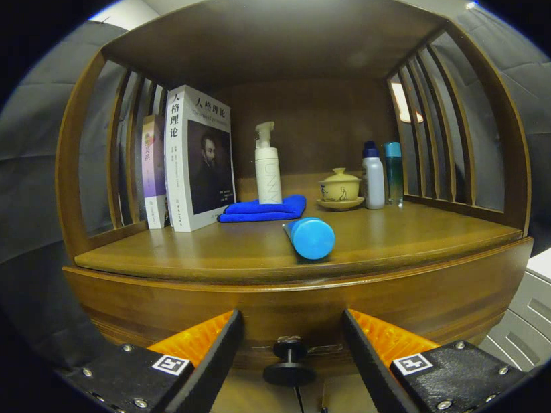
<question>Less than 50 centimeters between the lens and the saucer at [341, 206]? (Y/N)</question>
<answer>Y</answer>
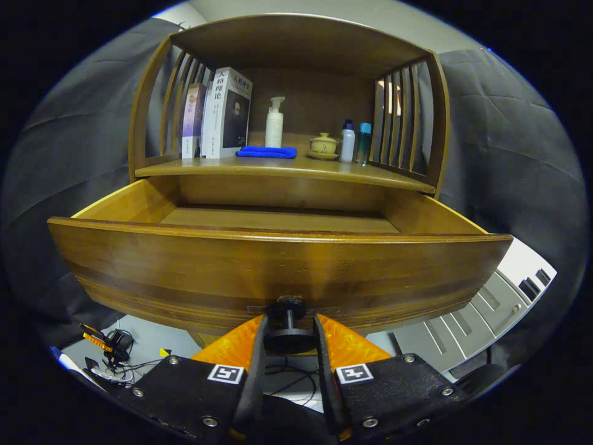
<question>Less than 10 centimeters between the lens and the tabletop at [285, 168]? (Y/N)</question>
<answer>N</answer>
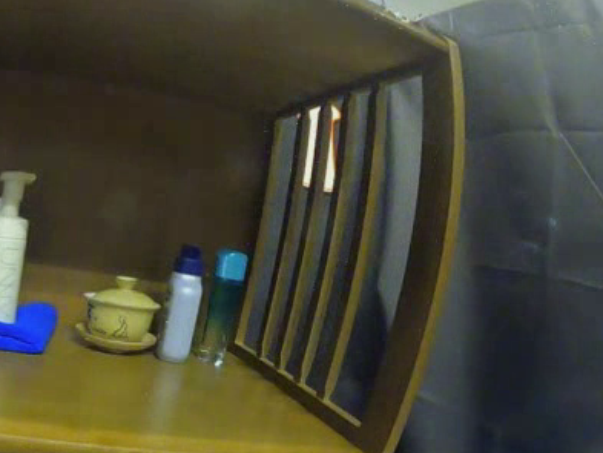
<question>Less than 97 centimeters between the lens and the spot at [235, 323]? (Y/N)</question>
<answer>Y</answer>
